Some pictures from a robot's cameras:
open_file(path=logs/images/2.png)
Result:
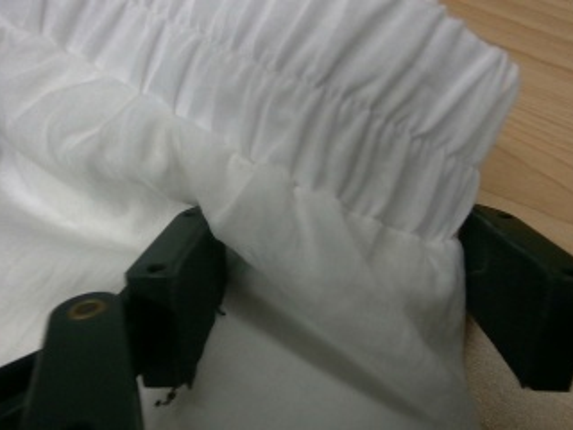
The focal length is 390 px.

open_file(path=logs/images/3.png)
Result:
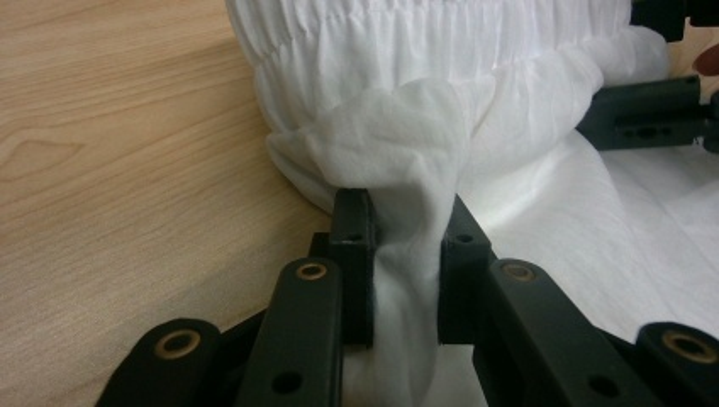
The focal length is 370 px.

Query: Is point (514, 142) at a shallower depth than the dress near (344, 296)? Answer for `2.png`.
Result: no
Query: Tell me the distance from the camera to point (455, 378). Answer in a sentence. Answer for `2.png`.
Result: The image puts point (455, 378) at a depth of 76 millimeters.
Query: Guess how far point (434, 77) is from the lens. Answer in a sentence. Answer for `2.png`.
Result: The distance between the lens and point (434, 77) is 72 millimeters.
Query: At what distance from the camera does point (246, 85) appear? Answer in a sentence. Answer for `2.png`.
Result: The distance from the camera to point (246, 85) is 77 millimeters.
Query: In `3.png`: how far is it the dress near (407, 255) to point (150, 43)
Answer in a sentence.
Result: The dress near (407, 255) and point (150, 43) sit about 115 millimeters from each other.
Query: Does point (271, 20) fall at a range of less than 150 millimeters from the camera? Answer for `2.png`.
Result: yes
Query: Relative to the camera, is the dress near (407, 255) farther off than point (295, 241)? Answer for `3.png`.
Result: no
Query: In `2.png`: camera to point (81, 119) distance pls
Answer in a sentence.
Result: Measured from the camera, point (81, 119) is 91 millimeters away.
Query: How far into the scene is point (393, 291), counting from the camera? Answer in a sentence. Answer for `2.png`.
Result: The depth at point (393, 291) is 74 millimeters.
